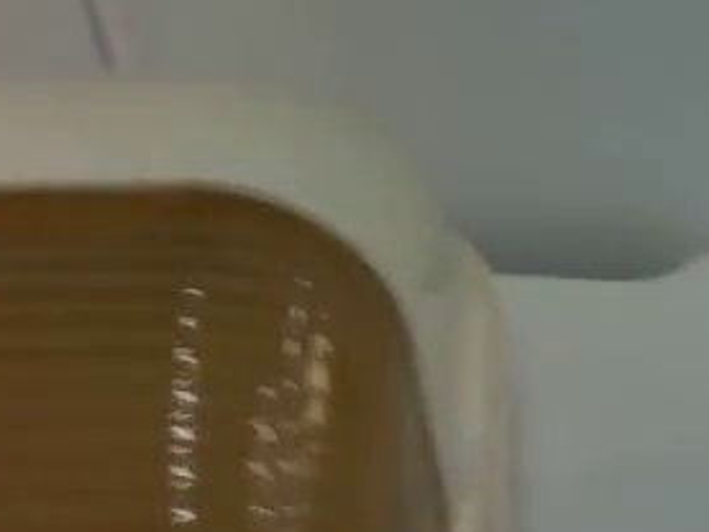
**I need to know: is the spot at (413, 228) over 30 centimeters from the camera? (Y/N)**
Y

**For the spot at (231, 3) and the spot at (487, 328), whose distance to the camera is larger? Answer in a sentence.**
The spot at (231, 3) is the farther one.

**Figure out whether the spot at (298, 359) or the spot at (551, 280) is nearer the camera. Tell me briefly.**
The spot at (298, 359), by the look of it.

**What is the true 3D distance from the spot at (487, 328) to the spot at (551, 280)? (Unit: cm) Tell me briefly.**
About 22.9 centimeters, straight-line.

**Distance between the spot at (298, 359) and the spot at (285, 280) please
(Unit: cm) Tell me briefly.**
2.1 centimeters or so.

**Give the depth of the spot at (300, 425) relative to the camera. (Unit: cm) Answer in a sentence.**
The depth is 40.3 centimeters.

